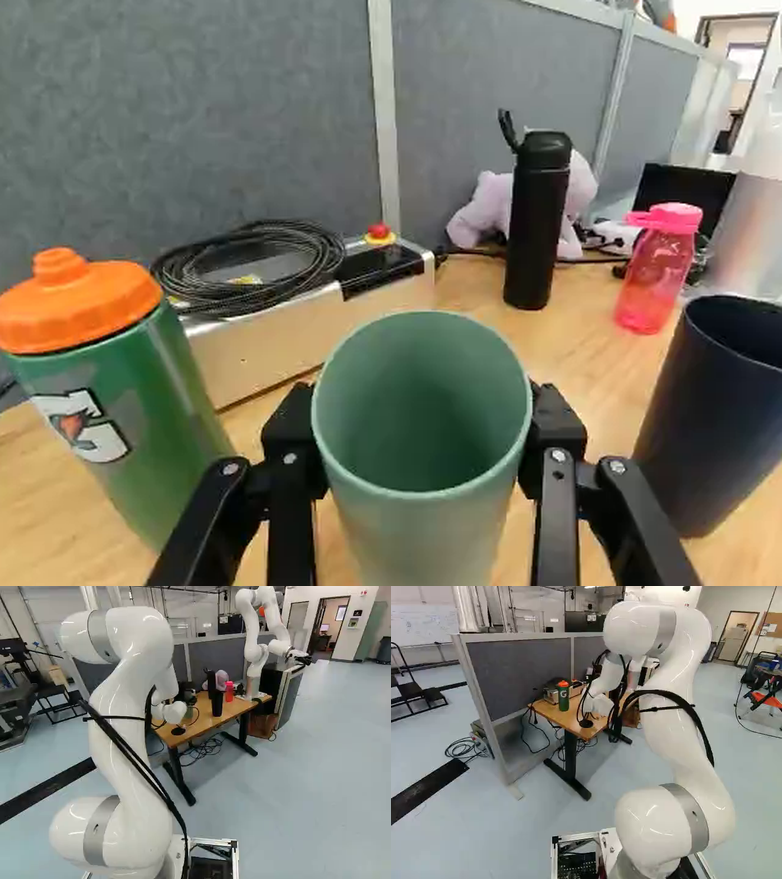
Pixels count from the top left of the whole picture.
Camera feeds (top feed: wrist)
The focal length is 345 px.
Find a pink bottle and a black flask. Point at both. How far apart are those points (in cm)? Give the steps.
Pink bottle: pixel (660, 270), depth ≈ 43.6 cm
Black flask: pixel (536, 221), depth ≈ 47.4 cm
Offset across the image ≈ 16.2 cm
Depth offset = 47.4 - 43.6 = 3.8 cm
Straight-line distance = √(offset across the image² + depth offset²) = √(16.2² + 3.8²) = 16.6 cm
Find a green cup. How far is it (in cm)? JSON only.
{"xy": [437, 551], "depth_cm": 11.0}
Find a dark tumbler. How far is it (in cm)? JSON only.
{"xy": [739, 407], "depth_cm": 19.0}
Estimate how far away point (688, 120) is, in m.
1.64
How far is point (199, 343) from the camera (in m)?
0.31
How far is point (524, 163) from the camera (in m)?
0.45
